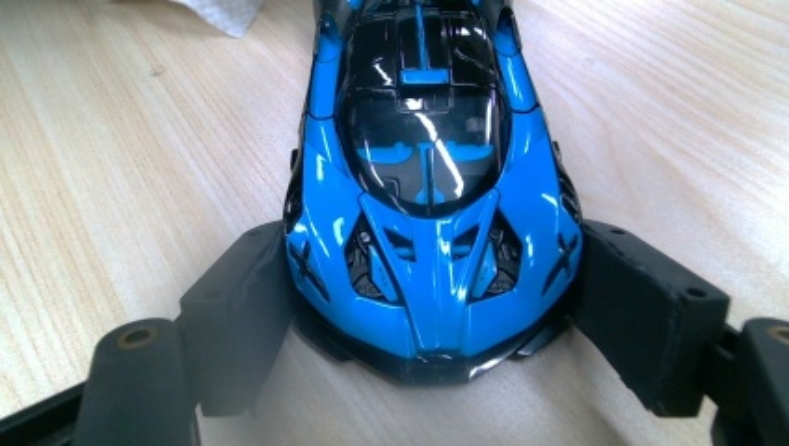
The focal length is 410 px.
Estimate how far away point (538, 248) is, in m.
0.078
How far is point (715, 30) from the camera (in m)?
0.158
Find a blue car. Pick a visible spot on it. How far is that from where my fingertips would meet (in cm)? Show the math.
Where the fingertips would meet: pixel (425, 253), depth ≈ 11.2 cm
Blue car: pixel (434, 236), depth ≈ 7.9 cm
Forward = object depth - fingertip depth = 7.9 - 11.2 = -3.3 cm
Right of the fingertips ≈ -0.1 cm
Down from the fingertips ≈ -0.6 cm
Distance = sqrt(forward^2 + right^2 + down^2) = sqrt((-3.3)^2 + (-0.1)^2 + (-0.6)^2) = 3.4 cm
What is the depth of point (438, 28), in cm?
9.3
